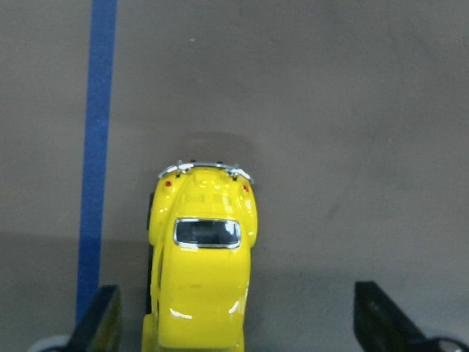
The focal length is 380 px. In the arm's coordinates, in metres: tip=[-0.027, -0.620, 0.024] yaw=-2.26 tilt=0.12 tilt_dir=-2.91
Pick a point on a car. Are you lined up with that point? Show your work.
Car: at (203, 211)
Spot straight below the gripper: (234, 293)
Error right in the image ≈ -0.013 m
Error up in the image ≈ 0.039 m
Image right, in the arm's axes = (cos(yaw), sin(yaw)) = (cos(-2.26), sin(-2.26)) = (-0.636, -0.772)
Image up, in the arm's axes = (-sin(yaw), cos(yaw)) = (0.772, -0.636)
Move = error right · image right + error up · image up = -0.013 · (-0.636, -0.772) + 0.039 · (0.772, -0.636) = (0.038, -0.015) m
New position = tip + move = (-0.027, -0.620) + (0.038, -0.015) = (0.011, -0.635) m
Length of the move = √(0.038² + (-0.015)²) = 0.041 m
Lined up (within 0.02 m)? 0.041 ≥ 0.02, so no
